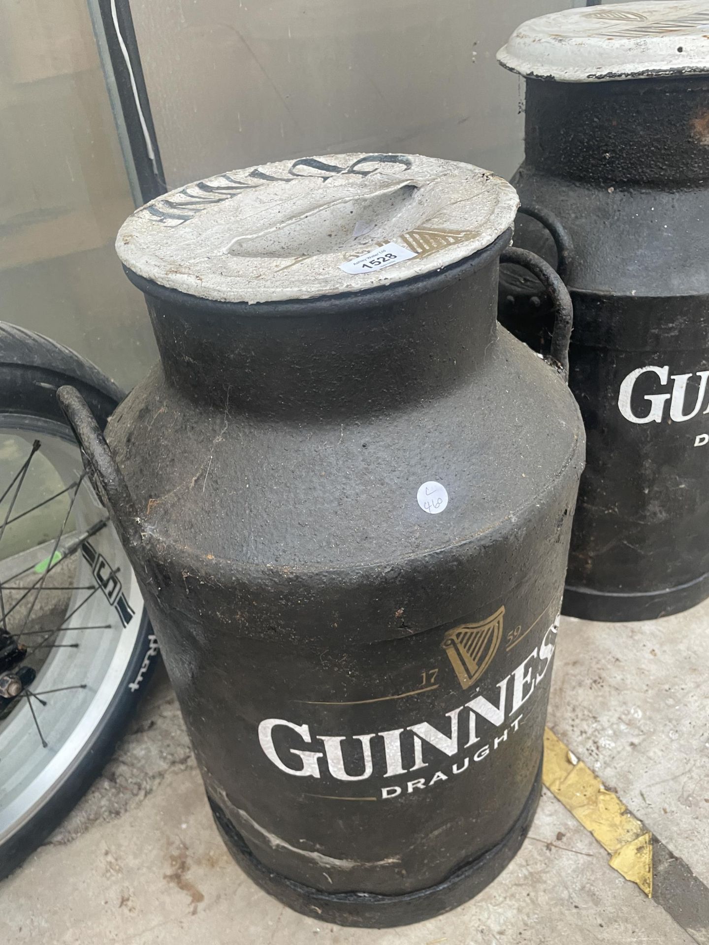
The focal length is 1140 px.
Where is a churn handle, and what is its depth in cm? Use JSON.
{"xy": [102, 466], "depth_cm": 69.3}
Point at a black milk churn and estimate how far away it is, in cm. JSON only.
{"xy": [351, 522], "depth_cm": 67.2}
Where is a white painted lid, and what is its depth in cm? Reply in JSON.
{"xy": [315, 225], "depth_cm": 75.4}
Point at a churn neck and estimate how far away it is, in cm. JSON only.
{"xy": [330, 344], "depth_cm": 65.9}
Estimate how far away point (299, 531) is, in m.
0.67
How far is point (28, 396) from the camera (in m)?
0.87
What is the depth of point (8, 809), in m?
0.96
